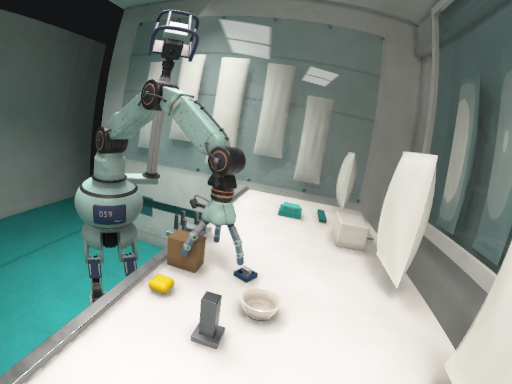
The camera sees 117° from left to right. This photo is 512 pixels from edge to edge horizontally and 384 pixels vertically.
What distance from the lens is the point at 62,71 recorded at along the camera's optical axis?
2453 millimetres

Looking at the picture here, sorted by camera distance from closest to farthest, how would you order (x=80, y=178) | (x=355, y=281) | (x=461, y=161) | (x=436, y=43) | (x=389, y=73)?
1. (x=355, y=281)
2. (x=461, y=161)
3. (x=436, y=43)
4. (x=389, y=73)
5. (x=80, y=178)

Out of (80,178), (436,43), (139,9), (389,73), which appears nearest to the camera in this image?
(436,43)

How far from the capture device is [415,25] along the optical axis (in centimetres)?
158.6

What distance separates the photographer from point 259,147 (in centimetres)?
200.7

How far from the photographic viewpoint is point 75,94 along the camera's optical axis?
283.4 centimetres

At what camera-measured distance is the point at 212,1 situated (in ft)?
6.191

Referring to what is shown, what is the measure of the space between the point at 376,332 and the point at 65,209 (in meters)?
3.687

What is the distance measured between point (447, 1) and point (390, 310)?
69.02 inches

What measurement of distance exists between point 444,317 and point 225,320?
1.224 m

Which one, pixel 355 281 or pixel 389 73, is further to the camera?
pixel 389 73

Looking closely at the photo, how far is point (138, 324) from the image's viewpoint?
1.363 feet

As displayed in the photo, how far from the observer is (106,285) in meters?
1.622

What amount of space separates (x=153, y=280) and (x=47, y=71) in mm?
3506

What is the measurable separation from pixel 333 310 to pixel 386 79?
6.405 feet

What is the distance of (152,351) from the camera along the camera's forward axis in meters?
0.360

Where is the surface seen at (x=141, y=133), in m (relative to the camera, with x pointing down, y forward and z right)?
(-0.560, 2.177, -1.096)

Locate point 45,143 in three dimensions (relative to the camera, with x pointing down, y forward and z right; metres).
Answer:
(-0.664, 2.522, -2.882)

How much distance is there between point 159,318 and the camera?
1.476 ft

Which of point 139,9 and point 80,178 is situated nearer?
point 139,9

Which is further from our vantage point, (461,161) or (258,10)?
(258,10)

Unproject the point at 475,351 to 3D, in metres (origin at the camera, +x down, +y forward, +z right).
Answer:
(0.234, 0.210, 0.322)

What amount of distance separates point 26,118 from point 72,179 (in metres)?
1.297
